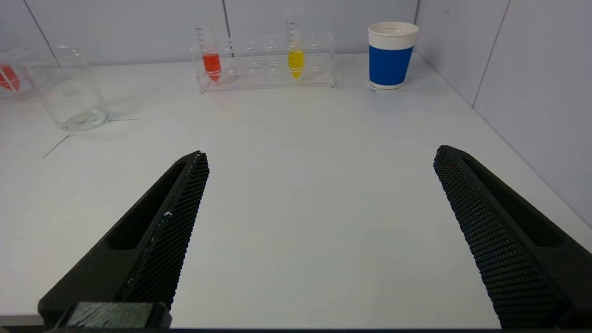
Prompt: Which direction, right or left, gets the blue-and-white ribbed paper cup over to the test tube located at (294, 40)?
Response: left

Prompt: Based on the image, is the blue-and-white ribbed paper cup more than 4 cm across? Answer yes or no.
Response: Yes

